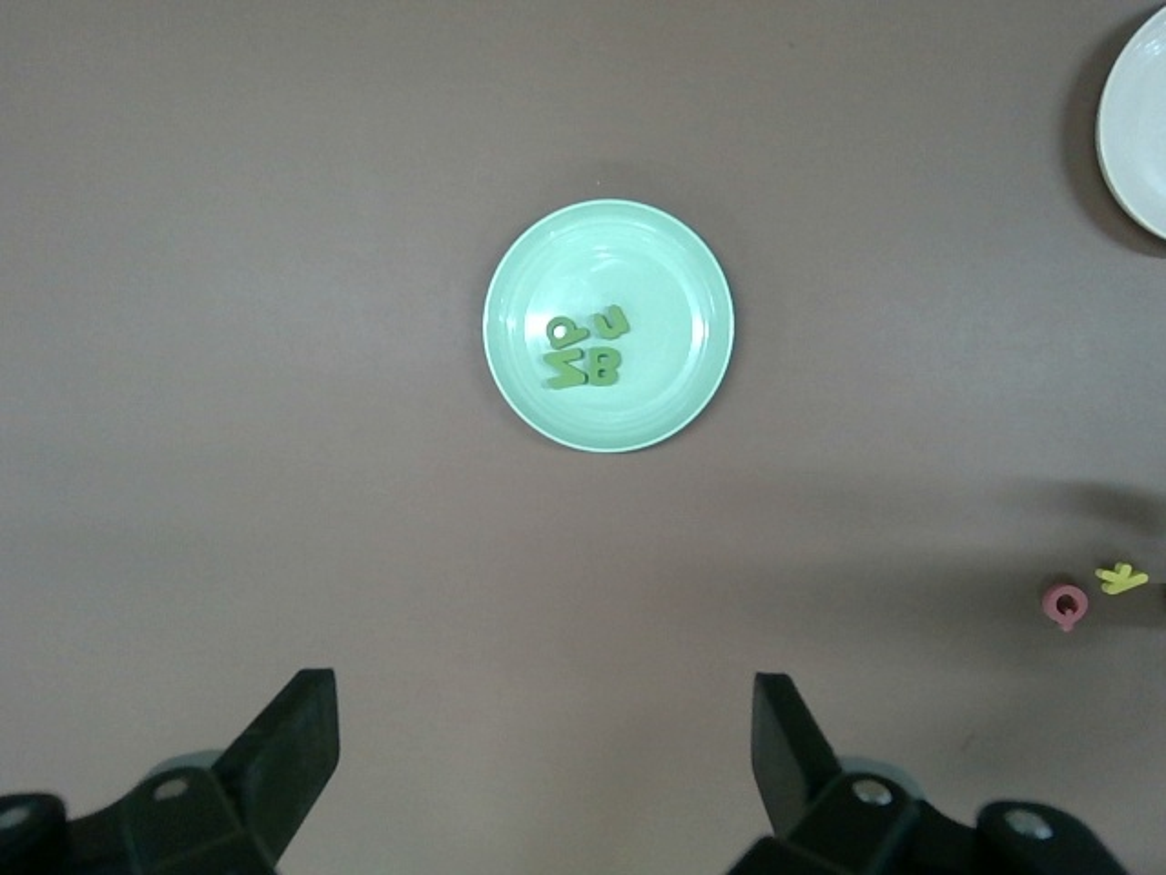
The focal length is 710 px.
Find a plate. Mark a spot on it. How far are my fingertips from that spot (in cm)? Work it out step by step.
Where the fingertips would meet: at (544, 712), depth ≈ 16.4 cm
Plate: at (609, 305), depth ≈ 58.1 cm
Ahead = object depth - fingertip depth = 58.1 - 16.4 = 41.7 cm
Right of the fingertips ≈ 2.7 cm
Down from the fingertips ≈ -17.7 cm
Total distance = √(ahead² + right² + down²) = √(41.7² + 2.7² + (-17.7)²) = 45.4 cm
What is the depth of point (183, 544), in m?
0.618
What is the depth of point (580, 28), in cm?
56.7
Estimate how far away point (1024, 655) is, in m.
0.598
